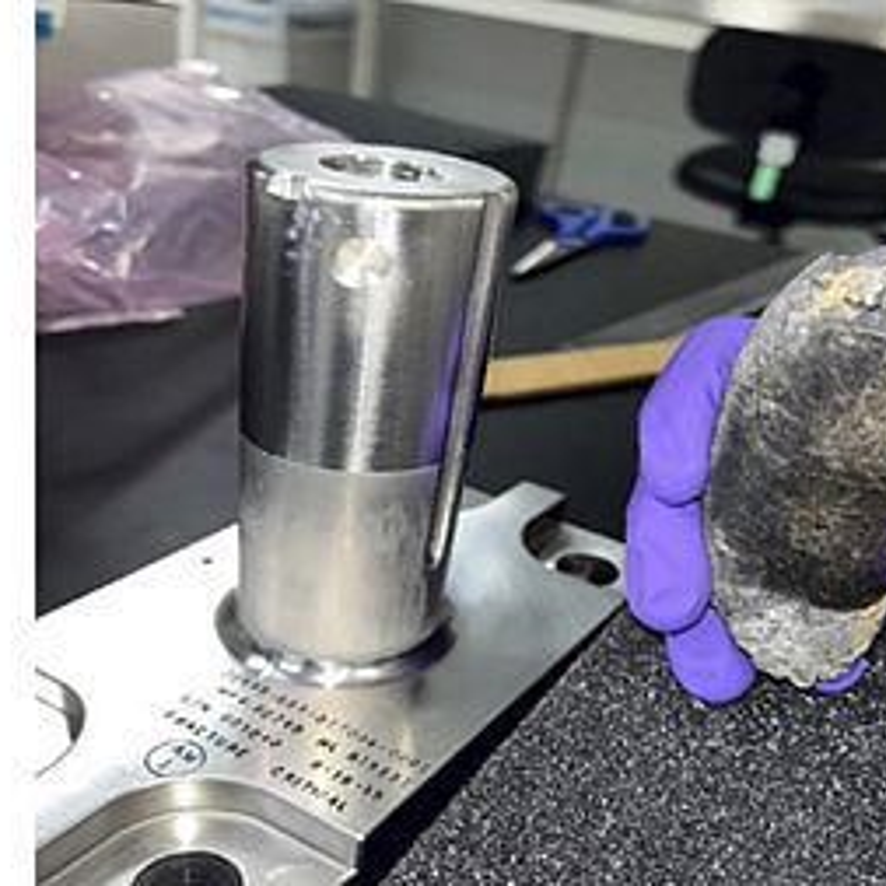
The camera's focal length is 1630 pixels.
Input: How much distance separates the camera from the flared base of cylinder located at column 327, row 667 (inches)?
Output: Approximately 14.8 inches.
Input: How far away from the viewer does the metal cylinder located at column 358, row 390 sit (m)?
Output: About 0.340 metres from the camera.
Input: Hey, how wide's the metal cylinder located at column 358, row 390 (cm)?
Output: Around 4.9 centimetres, I'd say.
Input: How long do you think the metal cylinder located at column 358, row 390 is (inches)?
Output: Estimated 4.3 inches.
